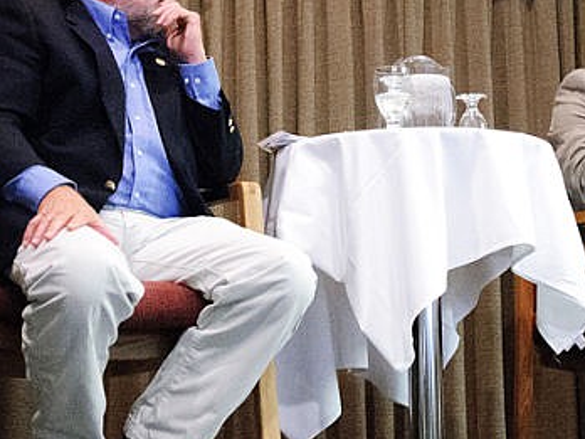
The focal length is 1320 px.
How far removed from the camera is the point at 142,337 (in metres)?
2.25

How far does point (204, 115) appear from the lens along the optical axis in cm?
254

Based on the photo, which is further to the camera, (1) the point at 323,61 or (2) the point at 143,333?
(1) the point at 323,61

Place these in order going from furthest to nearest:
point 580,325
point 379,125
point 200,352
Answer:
point 379,125, point 580,325, point 200,352

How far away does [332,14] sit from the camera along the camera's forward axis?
11.7 feet

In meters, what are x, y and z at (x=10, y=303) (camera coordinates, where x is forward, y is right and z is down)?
(2.18, -0.46, 0.14)

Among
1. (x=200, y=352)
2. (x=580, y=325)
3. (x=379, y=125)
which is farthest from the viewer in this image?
(x=379, y=125)

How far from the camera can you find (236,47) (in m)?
3.46

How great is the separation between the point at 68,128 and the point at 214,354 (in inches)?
20.0

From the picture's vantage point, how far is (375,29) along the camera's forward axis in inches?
141

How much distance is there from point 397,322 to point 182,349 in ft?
1.35

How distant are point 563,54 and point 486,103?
0.30m

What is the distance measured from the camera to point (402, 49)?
3.62 meters

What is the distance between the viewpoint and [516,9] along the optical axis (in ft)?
12.2

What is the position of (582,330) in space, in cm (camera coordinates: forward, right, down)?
(260, 57, 22)

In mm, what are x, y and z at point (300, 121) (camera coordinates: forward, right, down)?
(3483, 20, -258)

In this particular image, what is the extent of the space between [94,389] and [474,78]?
1.92 metres

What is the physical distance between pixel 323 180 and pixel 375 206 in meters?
0.13

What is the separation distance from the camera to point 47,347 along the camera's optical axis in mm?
2029

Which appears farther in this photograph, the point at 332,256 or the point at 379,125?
the point at 379,125

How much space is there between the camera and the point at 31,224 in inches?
82.0

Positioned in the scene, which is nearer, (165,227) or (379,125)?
(165,227)

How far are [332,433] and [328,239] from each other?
1.08 m
